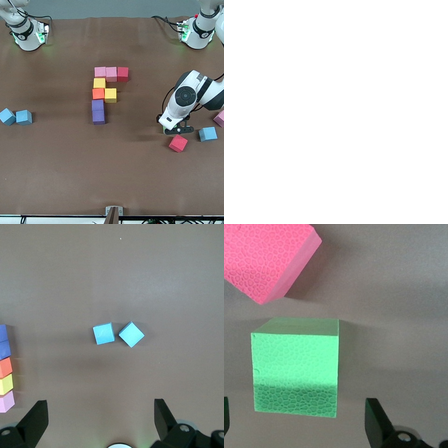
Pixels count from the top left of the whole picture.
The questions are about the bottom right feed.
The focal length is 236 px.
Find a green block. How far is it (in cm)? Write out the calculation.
Position in the image: (296, 365)
Edges: (252, 366), (338, 368)
Size in pixels = √((338 - 252)² + (368 - 366)²) = 86 px
Physical size ≈ 5.9 cm
Distance from the camera = focal length · physical size / size in pixels = 236 · 5.9 / 86 = 16.2 cm
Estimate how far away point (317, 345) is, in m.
0.155
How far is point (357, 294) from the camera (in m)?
0.206
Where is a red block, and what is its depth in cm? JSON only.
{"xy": [257, 238], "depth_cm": 14.7}
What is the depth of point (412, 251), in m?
0.194
